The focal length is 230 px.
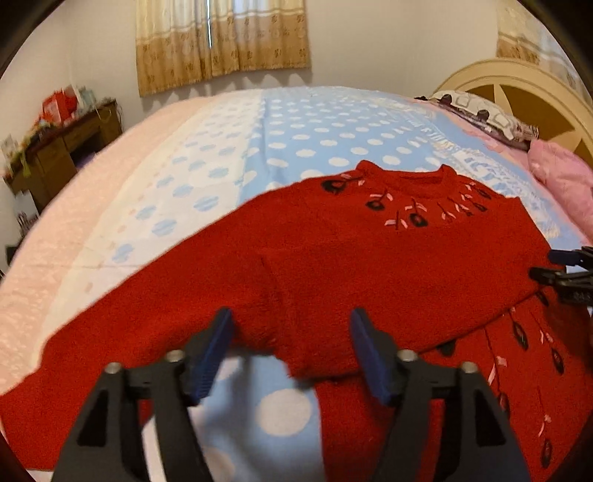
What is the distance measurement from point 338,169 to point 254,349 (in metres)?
0.252

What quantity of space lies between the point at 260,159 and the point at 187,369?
296 millimetres

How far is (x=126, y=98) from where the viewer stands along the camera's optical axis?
4.377 ft

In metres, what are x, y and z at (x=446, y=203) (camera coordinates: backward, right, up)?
(-0.232, 0.197, 0.062)

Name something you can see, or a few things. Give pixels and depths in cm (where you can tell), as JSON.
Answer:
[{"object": "light blue blanket", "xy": [315, 126], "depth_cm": 42.1}, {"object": "red knitted sweater", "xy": [371, 252], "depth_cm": 17.3}, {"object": "patterned pillow", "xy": [482, 111]}, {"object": "pink quilt", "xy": [560, 178]}, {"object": "cluttered wooden desk", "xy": [59, 145]}, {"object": "pale pink cover", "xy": [74, 208]}]

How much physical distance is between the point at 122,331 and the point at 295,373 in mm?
132

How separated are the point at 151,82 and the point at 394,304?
2271mm

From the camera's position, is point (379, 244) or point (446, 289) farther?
point (379, 244)

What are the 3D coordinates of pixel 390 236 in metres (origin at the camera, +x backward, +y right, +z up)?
(-0.186, 0.089, 0.015)

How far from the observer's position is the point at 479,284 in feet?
0.471

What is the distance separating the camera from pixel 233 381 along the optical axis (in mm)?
119

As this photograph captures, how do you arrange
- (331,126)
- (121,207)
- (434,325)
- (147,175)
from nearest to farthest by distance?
(434,325), (121,207), (147,175), (331,126)

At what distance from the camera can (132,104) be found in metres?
1.397

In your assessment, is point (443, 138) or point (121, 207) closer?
point (121, 207)

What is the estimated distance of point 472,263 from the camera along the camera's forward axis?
161 mm

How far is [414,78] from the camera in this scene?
4.430 ft

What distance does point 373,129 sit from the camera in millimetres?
414

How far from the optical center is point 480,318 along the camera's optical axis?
12.3cm
